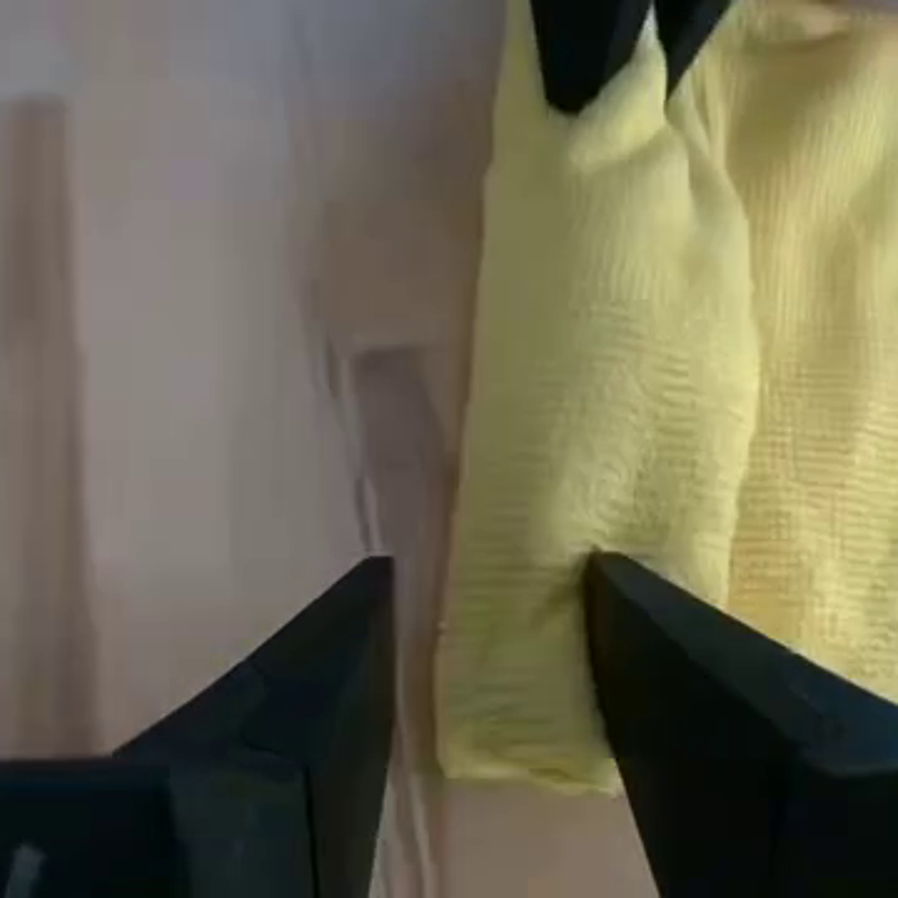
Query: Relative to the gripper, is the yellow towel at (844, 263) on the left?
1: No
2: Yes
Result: 1
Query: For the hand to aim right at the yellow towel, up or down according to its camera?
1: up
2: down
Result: 1
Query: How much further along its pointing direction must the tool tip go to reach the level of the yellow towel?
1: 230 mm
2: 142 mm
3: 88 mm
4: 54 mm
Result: 4
